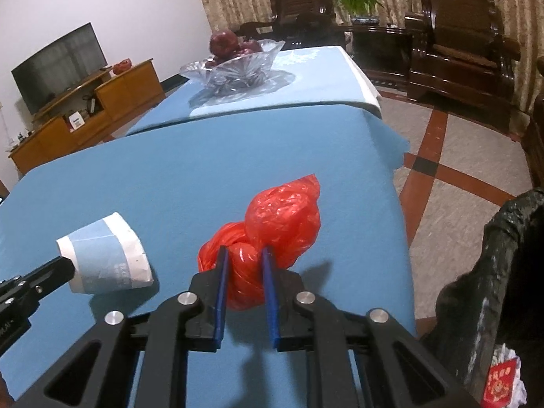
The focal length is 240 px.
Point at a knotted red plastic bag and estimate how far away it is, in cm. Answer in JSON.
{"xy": [283, 216], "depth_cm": 11.3}
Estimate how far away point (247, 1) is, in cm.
247.2
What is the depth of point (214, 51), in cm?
49.5
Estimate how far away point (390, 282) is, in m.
0.140
